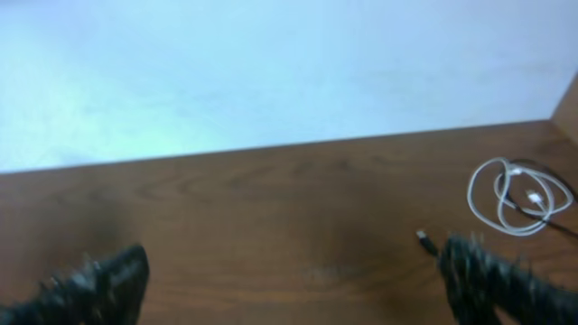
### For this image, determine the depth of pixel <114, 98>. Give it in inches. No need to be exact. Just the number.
23

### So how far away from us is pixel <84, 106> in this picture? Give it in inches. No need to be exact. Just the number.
24

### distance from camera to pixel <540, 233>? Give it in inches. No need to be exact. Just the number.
18

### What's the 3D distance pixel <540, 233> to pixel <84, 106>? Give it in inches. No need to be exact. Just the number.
34

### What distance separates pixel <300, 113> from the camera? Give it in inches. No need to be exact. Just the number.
24

